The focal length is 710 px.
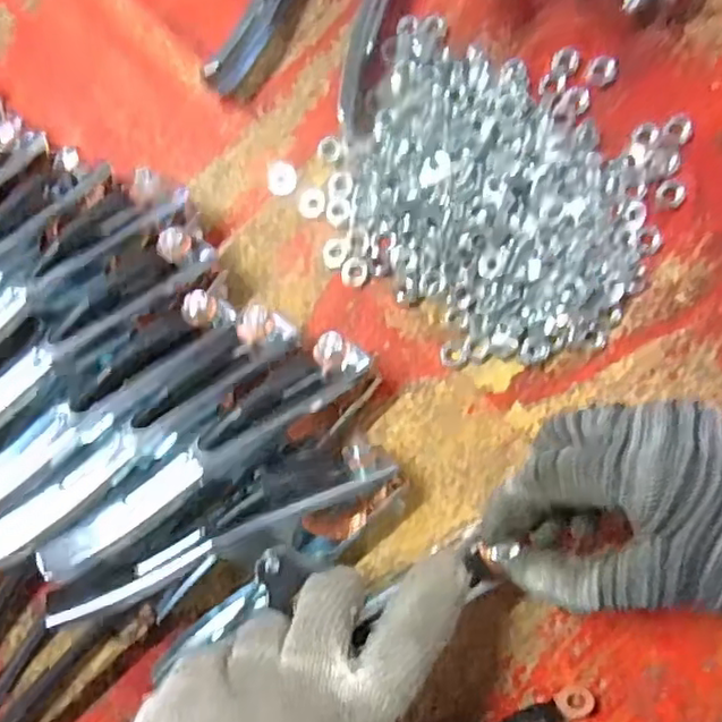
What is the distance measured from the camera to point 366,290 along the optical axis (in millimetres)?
358

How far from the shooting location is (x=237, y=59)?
1.187 ft

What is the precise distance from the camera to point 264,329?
0.325m

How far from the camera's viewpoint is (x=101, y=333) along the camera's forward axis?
0.324 m

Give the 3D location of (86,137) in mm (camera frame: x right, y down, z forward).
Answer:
(-147, -119, 381)

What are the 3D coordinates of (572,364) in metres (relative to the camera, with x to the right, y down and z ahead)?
(0.100, 0.002, 0.346)

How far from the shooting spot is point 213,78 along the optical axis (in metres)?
0.362

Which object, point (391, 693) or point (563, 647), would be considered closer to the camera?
point (391, 693)

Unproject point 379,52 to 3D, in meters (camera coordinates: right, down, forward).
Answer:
(0.008, -0.151, 0.363)

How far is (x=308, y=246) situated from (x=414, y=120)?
7.8cm

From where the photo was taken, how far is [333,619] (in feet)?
0.878

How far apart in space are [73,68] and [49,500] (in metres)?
0.234

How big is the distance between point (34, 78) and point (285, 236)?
165mm

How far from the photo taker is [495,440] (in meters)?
0.347

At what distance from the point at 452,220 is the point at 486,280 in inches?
1.26

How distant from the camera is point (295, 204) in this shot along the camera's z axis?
0.366 meters

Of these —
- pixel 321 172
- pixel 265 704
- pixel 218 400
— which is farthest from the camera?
pixel 321 172

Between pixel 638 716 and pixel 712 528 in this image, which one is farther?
pixel 638 716

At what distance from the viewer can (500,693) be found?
0.336 metres

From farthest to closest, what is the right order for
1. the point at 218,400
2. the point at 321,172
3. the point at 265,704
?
the point at 321,172
the point at 218,400
the point at 265,704

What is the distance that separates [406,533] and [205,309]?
0.476 feet

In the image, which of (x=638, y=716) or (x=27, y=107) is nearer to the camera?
(x=638, y=716)
